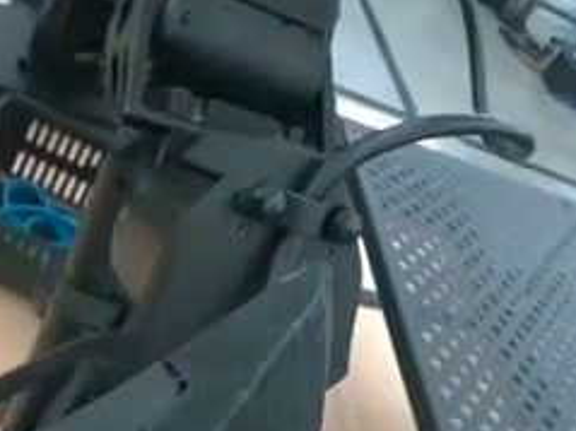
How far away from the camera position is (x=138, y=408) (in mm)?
69

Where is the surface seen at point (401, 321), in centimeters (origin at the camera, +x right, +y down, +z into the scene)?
(5.4, 4.9, 36.4)

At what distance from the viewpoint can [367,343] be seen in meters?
0.558

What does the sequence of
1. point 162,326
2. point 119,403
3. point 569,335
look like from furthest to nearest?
1. point 569,335
2. point 162,326
3. point 119,403

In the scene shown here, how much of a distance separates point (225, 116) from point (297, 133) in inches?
1.16

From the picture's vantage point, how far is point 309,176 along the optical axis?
227 millimetres

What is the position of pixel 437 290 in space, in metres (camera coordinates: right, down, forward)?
(0.077, 0.038, 0.394)

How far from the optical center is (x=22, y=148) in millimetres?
514

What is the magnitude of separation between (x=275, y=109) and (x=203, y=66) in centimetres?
3.1

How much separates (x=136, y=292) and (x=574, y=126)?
143.54 inches

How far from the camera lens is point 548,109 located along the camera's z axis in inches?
139.79

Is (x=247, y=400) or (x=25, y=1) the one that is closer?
(x=247, y=400)

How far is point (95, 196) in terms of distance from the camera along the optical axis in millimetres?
290

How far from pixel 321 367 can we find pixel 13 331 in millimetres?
374

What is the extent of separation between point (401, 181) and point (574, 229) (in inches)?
5.93

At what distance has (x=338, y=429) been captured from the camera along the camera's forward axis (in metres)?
0.486

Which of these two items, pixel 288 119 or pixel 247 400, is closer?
pixel 247 400

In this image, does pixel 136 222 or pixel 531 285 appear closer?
pixel 136 222

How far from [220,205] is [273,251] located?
0.019 metres

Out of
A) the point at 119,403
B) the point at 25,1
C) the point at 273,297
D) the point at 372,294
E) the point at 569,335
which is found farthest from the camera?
the point at 25,1

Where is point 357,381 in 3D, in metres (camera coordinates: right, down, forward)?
(0.049, 0.110, 0.525)

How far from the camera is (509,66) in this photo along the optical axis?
3.755 m

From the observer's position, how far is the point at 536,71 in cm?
388.5
